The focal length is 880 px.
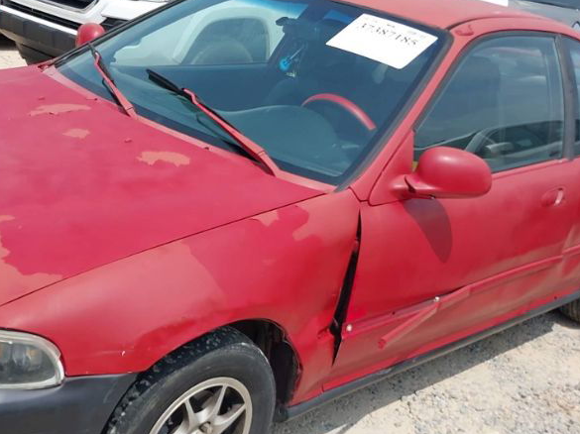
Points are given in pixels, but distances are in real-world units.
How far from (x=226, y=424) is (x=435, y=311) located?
1.07 m

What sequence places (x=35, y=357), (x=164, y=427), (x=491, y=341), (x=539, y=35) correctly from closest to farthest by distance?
(x=35, y=357), (x=164, y=427), (x=539, y=35), (x=491, y=341)

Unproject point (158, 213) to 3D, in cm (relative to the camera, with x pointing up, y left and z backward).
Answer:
(1, 39, -258)

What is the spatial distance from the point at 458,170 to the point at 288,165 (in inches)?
22.4

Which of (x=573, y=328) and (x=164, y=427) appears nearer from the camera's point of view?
(x=164, y=427)

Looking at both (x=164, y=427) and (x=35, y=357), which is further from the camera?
(x=164, y=427)

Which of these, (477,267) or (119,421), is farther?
(477,267)

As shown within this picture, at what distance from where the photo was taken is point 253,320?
2681 millimetres

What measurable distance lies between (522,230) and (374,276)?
3.07 ft

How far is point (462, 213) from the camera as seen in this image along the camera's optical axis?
3.34 meters

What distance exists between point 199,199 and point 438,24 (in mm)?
1381

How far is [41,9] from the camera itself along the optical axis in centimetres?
681

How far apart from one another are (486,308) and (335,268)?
1.12 metres

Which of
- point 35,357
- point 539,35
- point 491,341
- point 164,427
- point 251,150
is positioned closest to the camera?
point 35,357

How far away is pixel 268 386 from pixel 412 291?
75 cm

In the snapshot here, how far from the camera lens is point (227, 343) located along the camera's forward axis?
8.47ft

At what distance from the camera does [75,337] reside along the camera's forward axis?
2.20 metres

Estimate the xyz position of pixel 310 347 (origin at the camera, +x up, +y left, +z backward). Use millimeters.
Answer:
(-433, -68, -2918)

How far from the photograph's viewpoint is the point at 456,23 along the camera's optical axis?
11.7ft

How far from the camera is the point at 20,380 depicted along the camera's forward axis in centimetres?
214

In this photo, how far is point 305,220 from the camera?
279 cm

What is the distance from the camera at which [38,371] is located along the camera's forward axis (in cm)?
216

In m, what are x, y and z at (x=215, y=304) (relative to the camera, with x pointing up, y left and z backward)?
(-0.25, 0.21, -2.48)
